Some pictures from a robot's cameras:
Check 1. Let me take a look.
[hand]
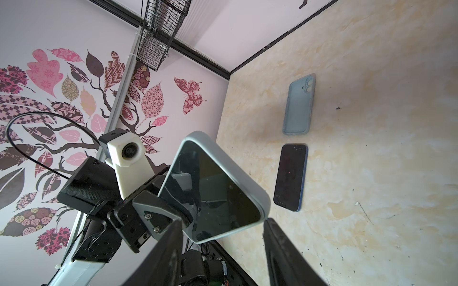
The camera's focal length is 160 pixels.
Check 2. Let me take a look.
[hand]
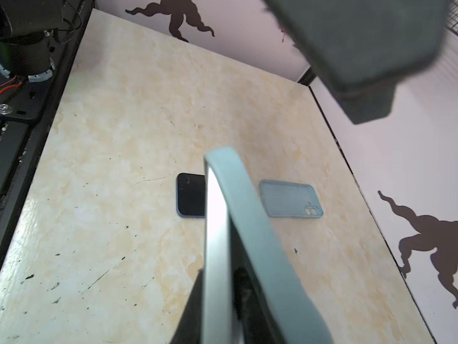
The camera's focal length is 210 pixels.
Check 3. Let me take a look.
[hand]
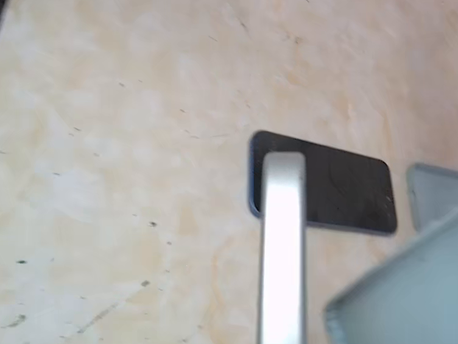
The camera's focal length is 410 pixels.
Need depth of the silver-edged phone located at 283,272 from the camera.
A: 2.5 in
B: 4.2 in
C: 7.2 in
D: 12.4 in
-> A
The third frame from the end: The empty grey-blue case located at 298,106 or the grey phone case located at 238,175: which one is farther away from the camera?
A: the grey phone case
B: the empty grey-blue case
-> B
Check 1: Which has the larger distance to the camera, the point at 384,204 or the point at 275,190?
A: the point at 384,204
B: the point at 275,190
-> B
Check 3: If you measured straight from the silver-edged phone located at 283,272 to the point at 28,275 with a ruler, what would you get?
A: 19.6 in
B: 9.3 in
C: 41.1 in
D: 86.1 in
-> B
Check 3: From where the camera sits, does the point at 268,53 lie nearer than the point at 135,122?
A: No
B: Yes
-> A
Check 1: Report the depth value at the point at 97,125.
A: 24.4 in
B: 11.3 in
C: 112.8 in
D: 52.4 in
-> A
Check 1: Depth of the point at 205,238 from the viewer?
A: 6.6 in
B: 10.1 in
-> A
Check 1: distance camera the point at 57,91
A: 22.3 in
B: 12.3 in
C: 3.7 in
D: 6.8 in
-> A
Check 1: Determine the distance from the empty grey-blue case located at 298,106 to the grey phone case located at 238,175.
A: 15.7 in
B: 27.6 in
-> A
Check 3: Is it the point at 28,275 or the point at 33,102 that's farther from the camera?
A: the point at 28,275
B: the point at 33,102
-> B
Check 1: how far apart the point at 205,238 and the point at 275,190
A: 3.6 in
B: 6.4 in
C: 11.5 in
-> C
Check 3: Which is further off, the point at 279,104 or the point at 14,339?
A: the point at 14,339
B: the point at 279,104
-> B
